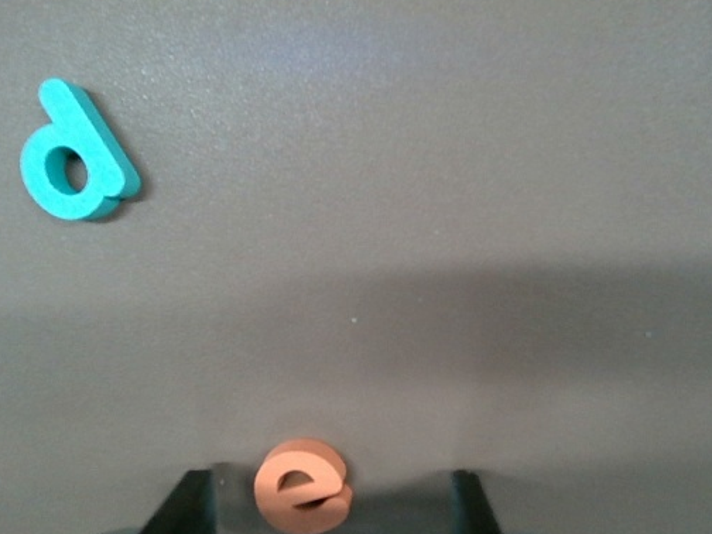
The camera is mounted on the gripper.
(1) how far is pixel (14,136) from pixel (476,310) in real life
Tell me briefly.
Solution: Around 5.1 inches.
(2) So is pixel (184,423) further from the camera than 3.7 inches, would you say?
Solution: Yes
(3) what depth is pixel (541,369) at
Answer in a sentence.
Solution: I'd estimate 5.6 inches.
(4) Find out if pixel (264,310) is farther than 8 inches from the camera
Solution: No
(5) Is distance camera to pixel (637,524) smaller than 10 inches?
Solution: Yes
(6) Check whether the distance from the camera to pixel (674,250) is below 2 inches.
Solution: No
